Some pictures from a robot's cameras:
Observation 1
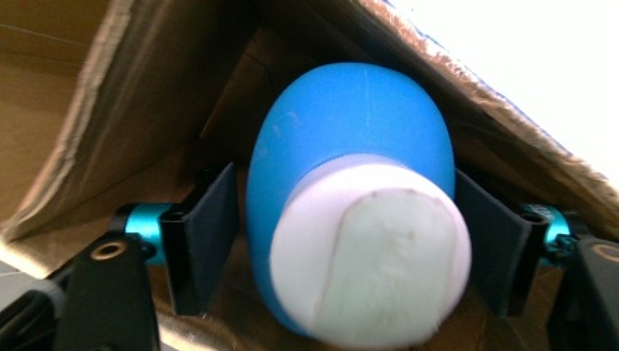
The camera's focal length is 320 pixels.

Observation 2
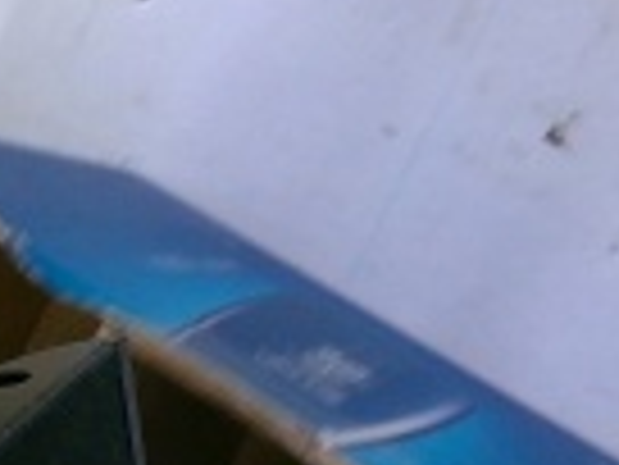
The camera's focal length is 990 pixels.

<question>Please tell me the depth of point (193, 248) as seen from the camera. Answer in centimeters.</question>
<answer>Roughly 29.9 cm.</answer>
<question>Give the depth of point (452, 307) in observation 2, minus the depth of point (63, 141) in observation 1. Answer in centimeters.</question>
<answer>27.1 cm.</answer>
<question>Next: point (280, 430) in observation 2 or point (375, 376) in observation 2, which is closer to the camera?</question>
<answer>Point (280, 430) in observation 2.</answer>
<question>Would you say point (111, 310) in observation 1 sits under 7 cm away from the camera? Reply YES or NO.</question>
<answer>YES.</answer>
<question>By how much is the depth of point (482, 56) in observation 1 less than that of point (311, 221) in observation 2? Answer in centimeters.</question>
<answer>13.7 cm.</answer>
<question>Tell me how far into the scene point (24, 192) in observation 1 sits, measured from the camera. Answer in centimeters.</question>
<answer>Roughly 9.6 cm.</answer>
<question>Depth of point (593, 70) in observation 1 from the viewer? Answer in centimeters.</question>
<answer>Roughly 22.7 cm.</answer>
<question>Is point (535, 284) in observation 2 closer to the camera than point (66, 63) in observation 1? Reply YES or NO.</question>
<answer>NO.</answer>
